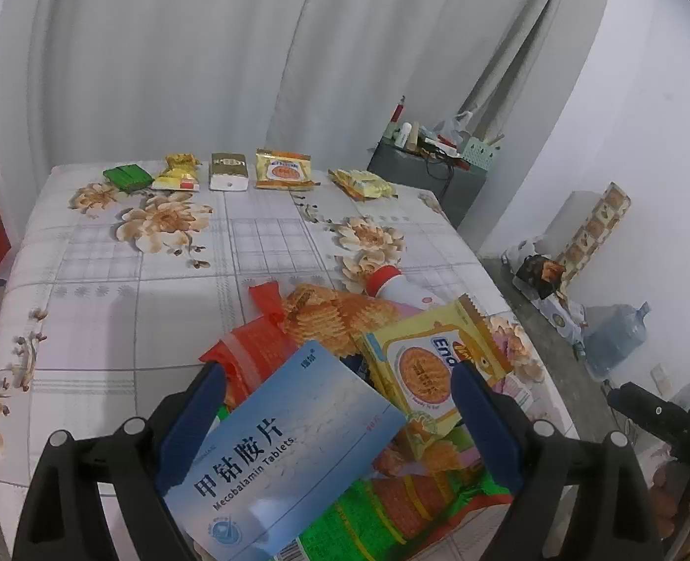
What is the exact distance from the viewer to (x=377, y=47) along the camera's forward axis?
2.604ft

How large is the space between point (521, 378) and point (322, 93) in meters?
0.937

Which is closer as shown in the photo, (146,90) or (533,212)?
(146,90)

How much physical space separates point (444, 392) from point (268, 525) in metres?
0.132

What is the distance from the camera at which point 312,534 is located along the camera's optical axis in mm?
144

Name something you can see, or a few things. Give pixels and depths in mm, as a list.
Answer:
- red wrapper [256,348]: 196 mm
- flowered table [103,298]: 212 mm
- blue tablet box [281,456]: 128 mm
- green snack bag [384,510]: 169 mm
- yellow biscuit packet [434,362]: 195 mm
- grey cabinet [429,175]: 1097 mm

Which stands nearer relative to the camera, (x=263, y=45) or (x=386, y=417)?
(x=386, y=417)

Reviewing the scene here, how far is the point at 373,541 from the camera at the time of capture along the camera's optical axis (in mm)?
150

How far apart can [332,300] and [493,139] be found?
1.399 m

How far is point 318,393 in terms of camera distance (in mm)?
147

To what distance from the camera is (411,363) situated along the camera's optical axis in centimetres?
19.2

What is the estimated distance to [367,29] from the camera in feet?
2.395

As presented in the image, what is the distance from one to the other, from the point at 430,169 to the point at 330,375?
109.1cm

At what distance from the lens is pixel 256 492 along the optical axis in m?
0.116

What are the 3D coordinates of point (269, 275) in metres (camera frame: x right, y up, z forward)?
(-0.077, 0.006, 0.303)

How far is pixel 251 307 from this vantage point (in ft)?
0.873

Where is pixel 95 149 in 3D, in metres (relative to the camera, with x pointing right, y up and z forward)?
(-0.825, 0.445, 0.687)
